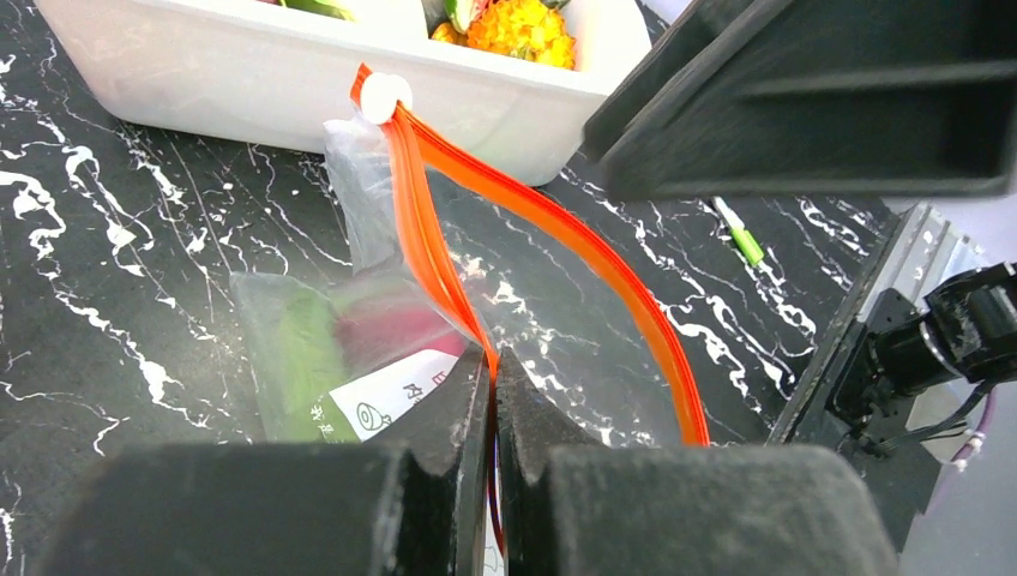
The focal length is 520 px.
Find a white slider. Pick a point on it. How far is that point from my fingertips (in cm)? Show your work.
Where the fingertips would meet: at (492, 358), depth ≈ 14.9 cm
White slider: at (386, 90), depth ≈ 16.6 cm
Ahead = object depth − fingertip depth = 16.6 − 14.9 = 1.7 cm
Right of the fingertips ≈ -3.4 cm
Down from the fingertips ≈ -8.4 cm
Total distance = √(ahead² + right² + down²) = √(1.7² + (-3.4)² + (-8.4)²) = 9.2 cm
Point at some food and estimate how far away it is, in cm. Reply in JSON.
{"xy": [513, 29], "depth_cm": 43.7}
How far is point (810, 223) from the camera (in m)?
0.584
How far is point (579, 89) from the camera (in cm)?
34.4
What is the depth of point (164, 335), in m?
0.334
